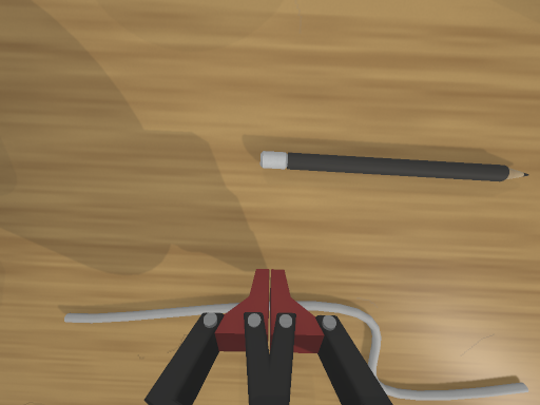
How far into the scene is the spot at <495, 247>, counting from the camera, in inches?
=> Roughly 4.3 inches
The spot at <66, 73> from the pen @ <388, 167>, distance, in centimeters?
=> Roughly 13.7 centimeters
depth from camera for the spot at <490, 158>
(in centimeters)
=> Roughly 10.0 centimeters
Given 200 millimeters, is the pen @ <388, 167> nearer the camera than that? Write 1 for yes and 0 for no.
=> 1
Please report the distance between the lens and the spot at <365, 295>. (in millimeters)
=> Roughly 115 millimeters
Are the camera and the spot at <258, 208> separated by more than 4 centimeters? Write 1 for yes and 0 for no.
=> 1
